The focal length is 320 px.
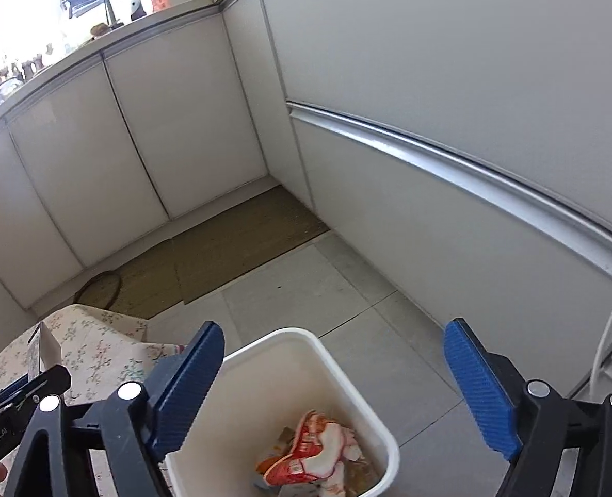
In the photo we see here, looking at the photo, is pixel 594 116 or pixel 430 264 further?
pixel 430 264

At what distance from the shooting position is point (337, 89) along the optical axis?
45.9 centimetres

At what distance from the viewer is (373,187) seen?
0.508m

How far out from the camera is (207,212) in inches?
45.24

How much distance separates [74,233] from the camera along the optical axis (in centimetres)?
91.5

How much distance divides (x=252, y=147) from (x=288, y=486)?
102.0cm

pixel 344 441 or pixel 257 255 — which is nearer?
pixel 344 441

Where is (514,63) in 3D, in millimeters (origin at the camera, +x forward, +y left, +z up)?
(182, -164, 150)

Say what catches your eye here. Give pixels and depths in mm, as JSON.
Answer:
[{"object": "orange wrapper", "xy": [310, 452], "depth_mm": 368}]

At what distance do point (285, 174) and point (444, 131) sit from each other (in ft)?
2.301

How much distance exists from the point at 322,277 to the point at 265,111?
0.501m

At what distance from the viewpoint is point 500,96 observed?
0.214 meters

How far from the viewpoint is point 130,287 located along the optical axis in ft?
3.219

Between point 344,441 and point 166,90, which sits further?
point 166,90

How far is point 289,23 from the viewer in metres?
0.476

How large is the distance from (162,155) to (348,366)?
860mm

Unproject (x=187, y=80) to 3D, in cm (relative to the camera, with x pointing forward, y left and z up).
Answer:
(86.1, 39.1, 53.0)

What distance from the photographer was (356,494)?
1.198 ft
